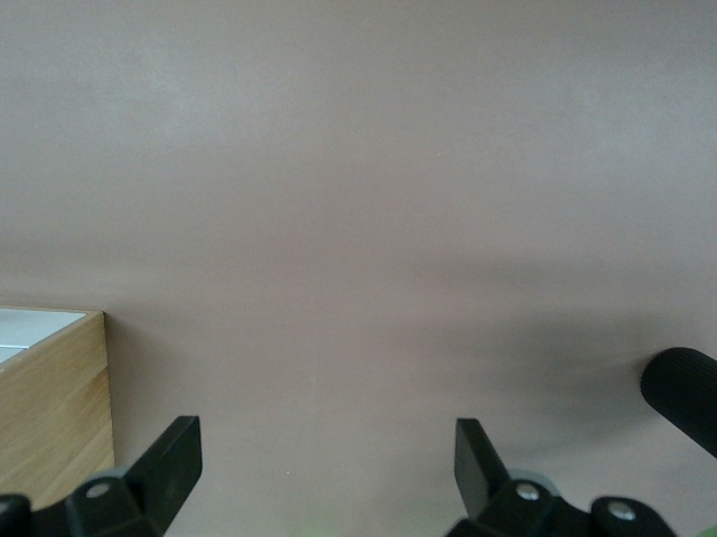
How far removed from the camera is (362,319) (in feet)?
1.779

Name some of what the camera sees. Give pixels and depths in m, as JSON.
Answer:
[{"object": "casing", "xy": [53, 398], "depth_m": 0.447}]

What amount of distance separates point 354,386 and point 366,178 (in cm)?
26.6

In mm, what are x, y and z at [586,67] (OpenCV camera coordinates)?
(249, -224, 475)

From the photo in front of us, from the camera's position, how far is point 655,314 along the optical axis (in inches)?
21.68

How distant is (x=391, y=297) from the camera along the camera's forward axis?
53.6 centimetres

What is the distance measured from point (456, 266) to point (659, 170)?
0.262 meters

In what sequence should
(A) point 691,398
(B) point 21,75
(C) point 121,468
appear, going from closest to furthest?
(B) point 21,75, (A) point 691,398, (C) point 121,468

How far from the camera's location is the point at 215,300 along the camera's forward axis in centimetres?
53.1

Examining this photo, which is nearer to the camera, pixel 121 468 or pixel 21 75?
pixel 21 75

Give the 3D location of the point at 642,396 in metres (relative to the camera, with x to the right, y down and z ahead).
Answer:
(0.379, 0.171, 0.579)

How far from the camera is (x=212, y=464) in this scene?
1.938ft

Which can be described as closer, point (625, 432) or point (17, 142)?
point (17, 142)

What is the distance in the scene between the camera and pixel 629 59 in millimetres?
474

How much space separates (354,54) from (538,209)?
0.902ft

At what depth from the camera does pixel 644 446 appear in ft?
1.966

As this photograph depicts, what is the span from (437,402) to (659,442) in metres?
0.321

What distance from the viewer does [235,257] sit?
20.40 inches
